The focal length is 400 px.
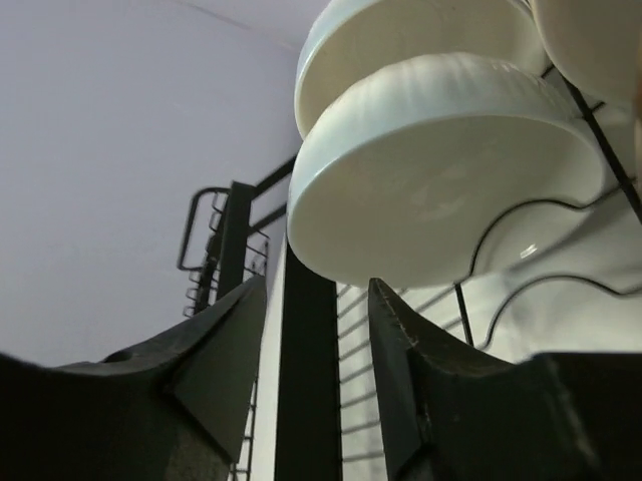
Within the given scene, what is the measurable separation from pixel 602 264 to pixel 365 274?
9.4cm

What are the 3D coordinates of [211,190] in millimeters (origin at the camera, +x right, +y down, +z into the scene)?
(-100, -40, 334)

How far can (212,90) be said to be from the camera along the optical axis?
0.636 meters

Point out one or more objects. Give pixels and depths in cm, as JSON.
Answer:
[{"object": "black rack bar", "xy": [306, 392], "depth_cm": 29.4}]

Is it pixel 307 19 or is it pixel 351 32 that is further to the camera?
pixel 307 19

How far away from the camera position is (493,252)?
18.5 cm

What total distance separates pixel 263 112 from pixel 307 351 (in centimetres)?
47.5

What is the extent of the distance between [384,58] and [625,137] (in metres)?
0.100

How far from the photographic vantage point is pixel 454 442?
5.5cm

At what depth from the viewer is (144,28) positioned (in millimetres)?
597

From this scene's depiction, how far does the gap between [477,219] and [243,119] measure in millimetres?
554

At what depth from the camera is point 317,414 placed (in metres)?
0.287

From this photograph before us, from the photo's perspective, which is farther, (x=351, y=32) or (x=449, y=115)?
(x=351, y=32)

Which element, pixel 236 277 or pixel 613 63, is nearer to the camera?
pixel 613 63

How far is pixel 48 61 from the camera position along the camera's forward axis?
0.558 meters

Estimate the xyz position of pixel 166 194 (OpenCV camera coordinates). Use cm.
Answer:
(-25.8, -6.9, 62.2)

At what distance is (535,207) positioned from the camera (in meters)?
0.167

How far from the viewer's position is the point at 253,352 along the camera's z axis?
129mm
